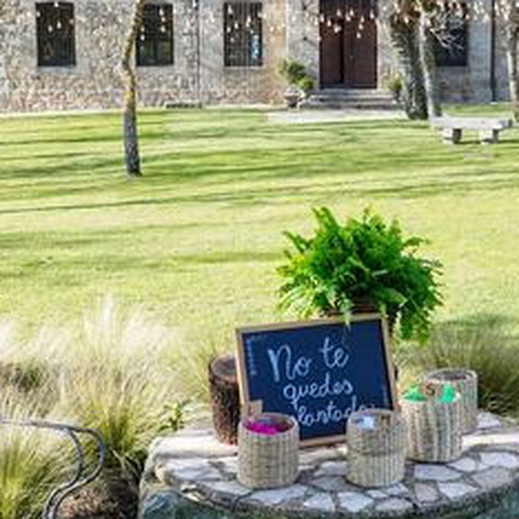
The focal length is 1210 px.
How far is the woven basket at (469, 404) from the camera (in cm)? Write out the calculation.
Edge pixels: (431, 369), (475, 430)
Actual size ≈ 23.8 cm
Size in the image = √((475 - 431)² + (430 - 369)²) = 75 px
Depth = focal length · actual size / size in the image = 1210 · 23.8 / 75 = 384.0 cm
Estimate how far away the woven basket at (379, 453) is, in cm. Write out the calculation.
Edge pixels: (375, 408), (375, 489)
Actual size ≈ 22.7 cm
Size in the image = 489 - 408 = 81 px
Depth = focal length · actual size / size in the image = 1210 · 22.7 / 81 = 339.1 cm
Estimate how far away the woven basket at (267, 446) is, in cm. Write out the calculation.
Edge pixels: (267, 412), (267, 489)
Actual size ≈ 21.6 cm
Size in the image = 489 - 412 = 77 px
Depth = focal length · actual size / size in the image = 1210 · 21.6 / 77 = 339.4 cm
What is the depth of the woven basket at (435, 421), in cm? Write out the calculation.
Edge pixels: (431, 380), (431, 463)
Actual size ≈ 25.0 cm
Size in the image = 463 - 380 = 83 px
Depth = focal length · actual size / size in the image = 1210 · 25.0 / 83 = 364.5 cm
